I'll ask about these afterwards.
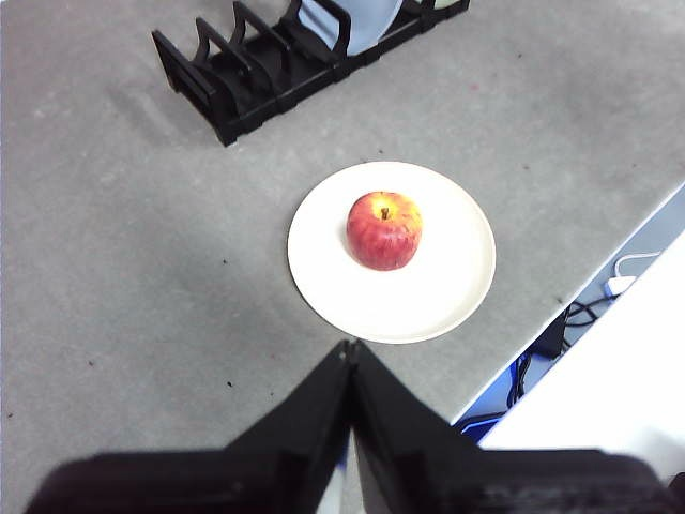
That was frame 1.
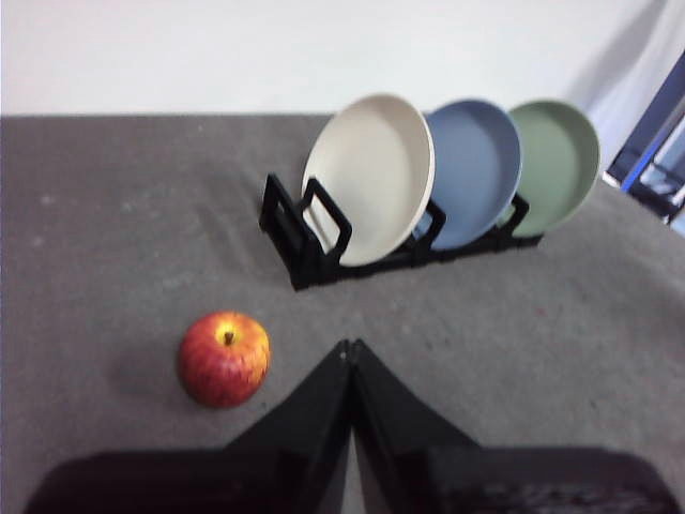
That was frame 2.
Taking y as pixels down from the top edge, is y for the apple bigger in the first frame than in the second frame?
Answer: no
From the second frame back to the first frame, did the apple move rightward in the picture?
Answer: yes
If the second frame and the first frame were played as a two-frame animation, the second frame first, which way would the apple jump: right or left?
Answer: right
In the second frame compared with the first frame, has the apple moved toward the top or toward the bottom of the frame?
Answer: toward the bottom
